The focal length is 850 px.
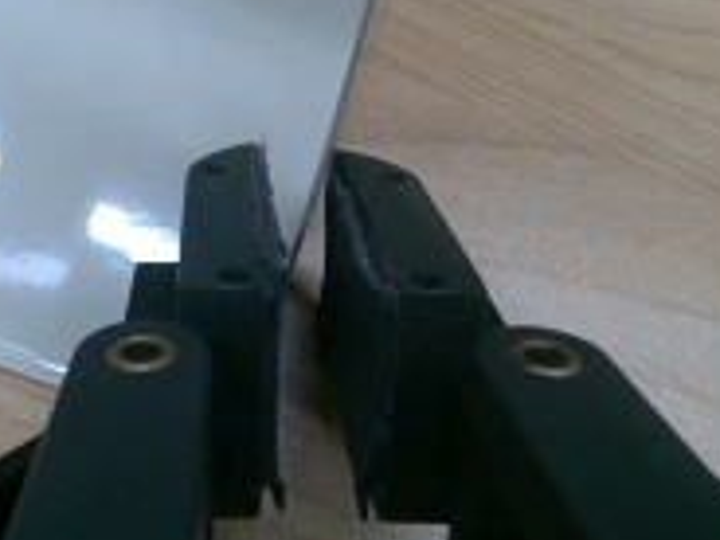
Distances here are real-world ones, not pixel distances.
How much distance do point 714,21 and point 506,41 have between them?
0.120ft

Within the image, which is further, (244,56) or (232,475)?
(244,56)

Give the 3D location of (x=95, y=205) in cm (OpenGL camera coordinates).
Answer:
(-3.7, 0.9, -11.5)

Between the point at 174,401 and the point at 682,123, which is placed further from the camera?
the point at 682,123

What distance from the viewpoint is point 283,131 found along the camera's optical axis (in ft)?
0.413

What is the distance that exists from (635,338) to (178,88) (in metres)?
0.073

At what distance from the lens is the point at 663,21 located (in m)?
0.148

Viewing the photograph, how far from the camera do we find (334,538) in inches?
4.02

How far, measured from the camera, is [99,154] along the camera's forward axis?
0.390 feet

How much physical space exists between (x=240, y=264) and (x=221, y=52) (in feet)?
0.208

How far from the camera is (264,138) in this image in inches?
4.85

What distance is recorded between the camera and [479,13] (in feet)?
0.468

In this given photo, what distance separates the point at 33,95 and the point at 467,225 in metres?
0.067

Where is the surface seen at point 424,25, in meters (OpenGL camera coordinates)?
(0.010, 0.040, -0.140)

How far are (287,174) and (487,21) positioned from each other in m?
0.054

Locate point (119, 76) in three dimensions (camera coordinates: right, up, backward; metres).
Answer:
(-0.037, 0.030, -0.125)

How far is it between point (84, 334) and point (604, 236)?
7.4 centimetres

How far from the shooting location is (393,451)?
0.079 metres

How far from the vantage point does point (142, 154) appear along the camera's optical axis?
0.394 feet

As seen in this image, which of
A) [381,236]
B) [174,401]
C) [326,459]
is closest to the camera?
[174,401]

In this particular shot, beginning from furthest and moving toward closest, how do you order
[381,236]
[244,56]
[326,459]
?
[244,56]
[326,459]
[381,236]

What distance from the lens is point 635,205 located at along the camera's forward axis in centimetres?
13.1

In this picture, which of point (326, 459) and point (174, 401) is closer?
point (174, 401)
